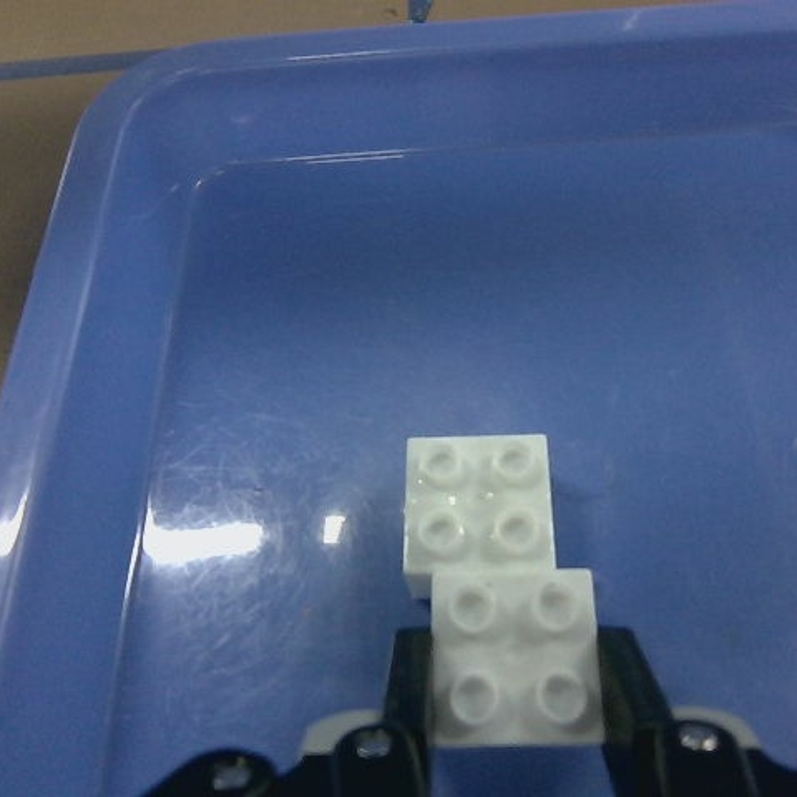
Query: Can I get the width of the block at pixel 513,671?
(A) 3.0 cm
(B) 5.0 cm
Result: (A) 3.0 cm
